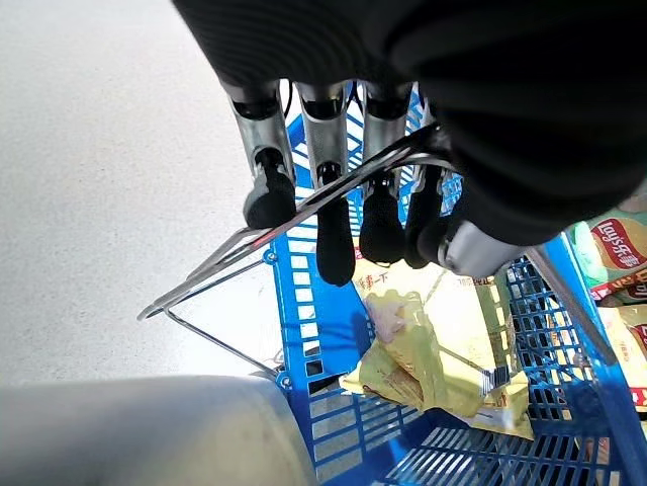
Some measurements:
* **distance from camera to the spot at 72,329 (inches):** 22
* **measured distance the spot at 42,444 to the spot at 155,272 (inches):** 24
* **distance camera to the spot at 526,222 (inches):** 3
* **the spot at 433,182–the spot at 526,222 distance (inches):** 3
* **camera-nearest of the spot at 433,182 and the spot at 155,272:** spot at 433,182
